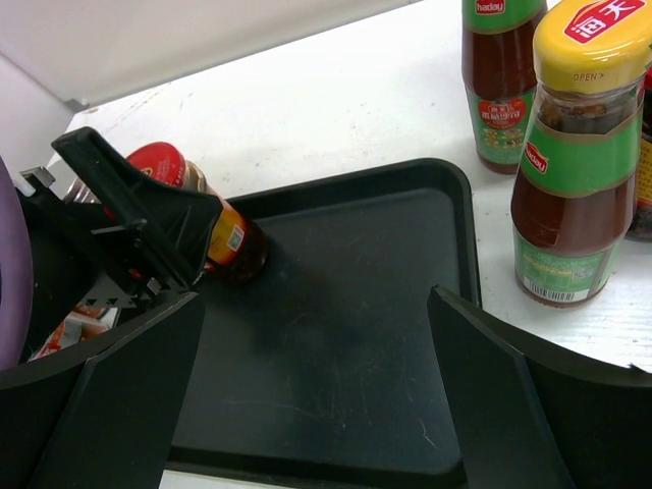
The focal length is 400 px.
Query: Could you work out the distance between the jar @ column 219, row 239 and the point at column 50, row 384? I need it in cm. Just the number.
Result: 25.0
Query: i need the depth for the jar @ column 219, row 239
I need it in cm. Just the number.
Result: 31.4
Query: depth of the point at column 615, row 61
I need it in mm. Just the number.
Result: 110
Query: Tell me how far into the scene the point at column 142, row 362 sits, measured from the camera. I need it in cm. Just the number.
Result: 10.0
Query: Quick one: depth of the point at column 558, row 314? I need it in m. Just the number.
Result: 0.255
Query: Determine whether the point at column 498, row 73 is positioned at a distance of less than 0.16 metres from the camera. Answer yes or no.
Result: no
